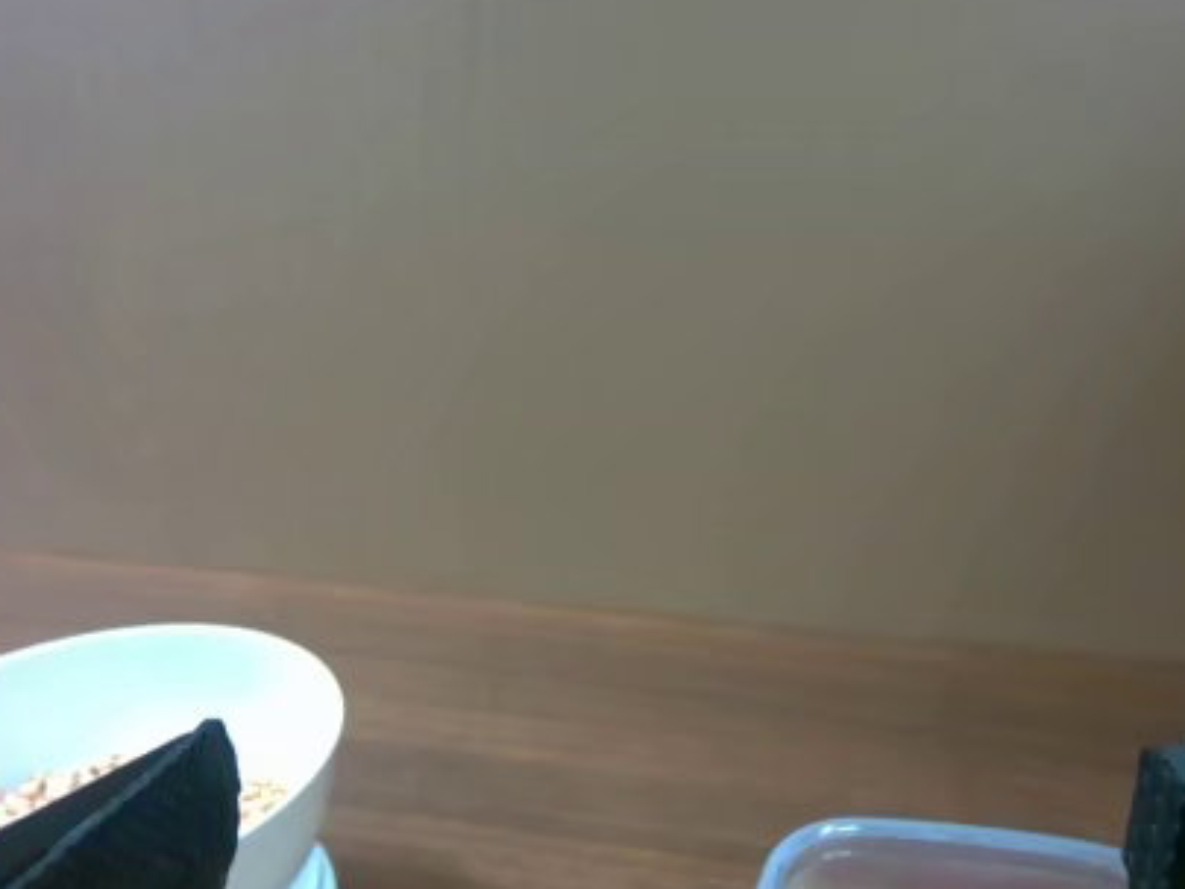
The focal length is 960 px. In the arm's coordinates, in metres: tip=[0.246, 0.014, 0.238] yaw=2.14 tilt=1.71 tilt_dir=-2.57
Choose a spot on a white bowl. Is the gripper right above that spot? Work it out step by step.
White bowl: pixel (95, 696)
Going straight down, the gripper lands: below the picture
Error right in the picture ≈ -0.246 m
Error up in the picture ≈ 0.267 m
Picture right, in the arm's axes = (cos(yaw), sin(yaw)) = (cos(2.14), sin(2.14)) = (-0.539, 0.842)
Picture up, in the arm's axes = (-sin(yaw), cos(yaw)) = (-0.842, -0.539)
Move = error right · picture right + error up · picture up = -0.246 · (-0.539, 0.842) + 0.267 · (-0.842, -0.539) = (-0.092, -0.351) m
New position = tip + move = (0.246, 0.014) + (-0.092, -0.351) = (0.154, -0.337) m
Distance to move = √((-0.092)² + (-0.351)²) = 0.363 m
Lined up (within 0.02 m)? 0.363 ≥ 0.02, so no
